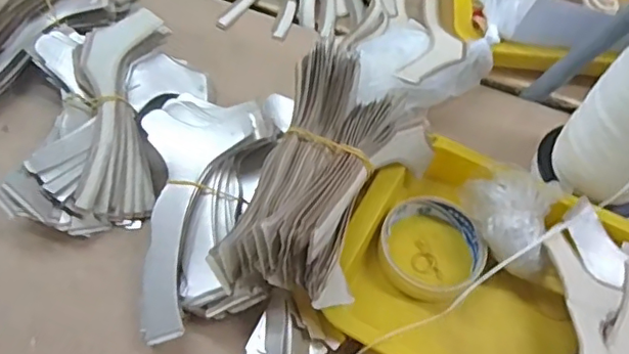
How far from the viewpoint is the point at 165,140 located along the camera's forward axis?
484mm

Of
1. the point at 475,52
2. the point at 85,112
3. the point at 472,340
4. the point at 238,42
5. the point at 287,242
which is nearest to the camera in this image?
the point at 287,242

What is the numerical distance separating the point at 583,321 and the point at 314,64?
10.84 inches

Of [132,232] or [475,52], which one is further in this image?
[475,52]

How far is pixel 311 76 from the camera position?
1.524 ft

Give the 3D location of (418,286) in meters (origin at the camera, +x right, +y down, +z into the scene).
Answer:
(0.083, 0.088, 0.473)

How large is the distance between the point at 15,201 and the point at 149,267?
0.119 metres

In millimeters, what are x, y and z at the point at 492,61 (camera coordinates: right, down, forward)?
(173, -112, 579)

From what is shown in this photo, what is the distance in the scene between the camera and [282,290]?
44.7 cm

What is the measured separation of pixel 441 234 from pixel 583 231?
110mm

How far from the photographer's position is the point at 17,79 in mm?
553

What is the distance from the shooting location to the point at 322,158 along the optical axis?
1.509 ft

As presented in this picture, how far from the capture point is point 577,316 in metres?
0.438

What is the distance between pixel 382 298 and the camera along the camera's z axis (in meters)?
0.482

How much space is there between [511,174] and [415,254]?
0.101 meters

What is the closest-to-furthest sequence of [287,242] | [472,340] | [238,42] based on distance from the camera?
[287,242] → [472,340] → [238,42]

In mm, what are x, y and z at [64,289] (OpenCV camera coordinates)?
(-200, 90, 458)

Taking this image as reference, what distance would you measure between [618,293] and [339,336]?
219 millimetres

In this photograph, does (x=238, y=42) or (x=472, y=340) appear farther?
(x=238, y=42)

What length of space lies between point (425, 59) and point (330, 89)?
0.461 feet

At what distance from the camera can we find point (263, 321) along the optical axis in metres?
0.438

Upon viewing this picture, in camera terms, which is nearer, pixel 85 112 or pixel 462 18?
pixel 85 112

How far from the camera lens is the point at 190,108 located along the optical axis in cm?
51.0
